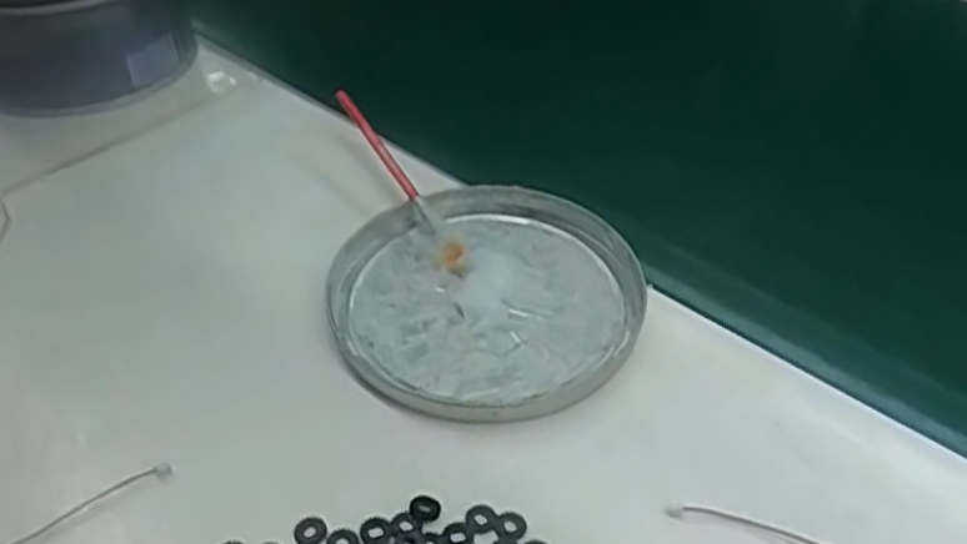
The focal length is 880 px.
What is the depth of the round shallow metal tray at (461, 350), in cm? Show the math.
Opposite edges: (327, 304), (646, 304)
Real size ≈ 13.5 cm
Apparent size = 646 - 327 = 319 px
Distance from the camera = focal length * real size / apparent size = 880 * 13.5 / 319 = 37.2 cm
